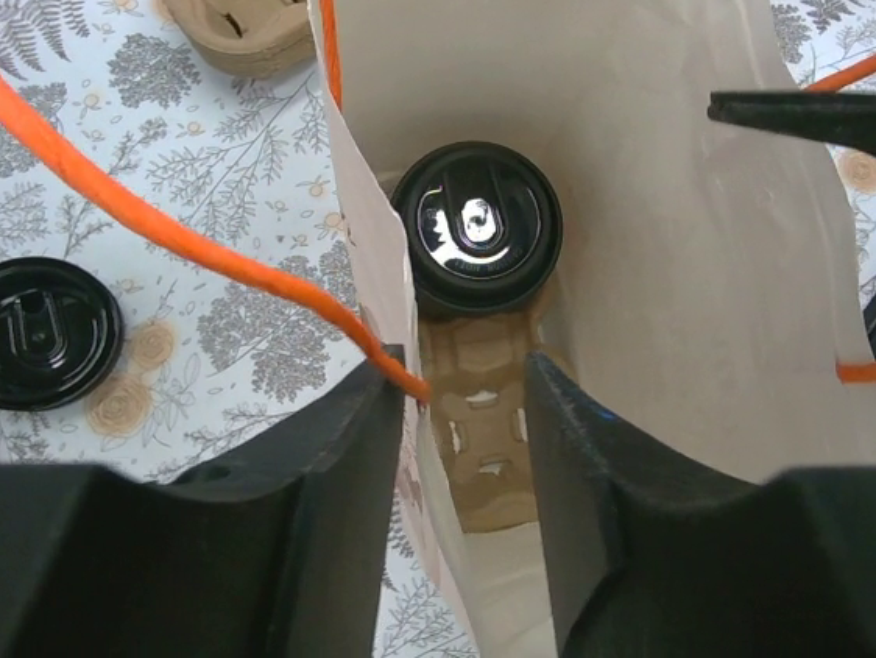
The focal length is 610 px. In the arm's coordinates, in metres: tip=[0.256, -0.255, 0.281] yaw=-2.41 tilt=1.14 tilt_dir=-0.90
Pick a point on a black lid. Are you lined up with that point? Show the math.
Black lid: at (52, 326)
Going straight down, the gripper lands at: (414, 418)
Gap right in the picture ≈ -0.222 m
Gap up in the picture ≈ 0.050 m
Picture right, in the arm's axes = (cos(yaw), sin(yaw)) = (cos(-2.41), sin(-2.41)) = (-0.744, -0.668)
Picture up, in the arm's axes = (-sin(yaw), cos(yaw)) = (0.668, -0.744)
Move = gap right * picture right + gap up * picture up = -0.222 * (-0.744, -0.668) + 0.050 * (0.668, -0.744) = (0.199, 0.111) m
New position = tip + move = (0.256, -0.255) + (0.199, 0.111) = (0.455, -0.144) m
Length of the move = sqrt(0.199^2 + 0.111^2) = 0.228 m
Lined up (within 0.02 m)? 0.228 >= 0.02, so no
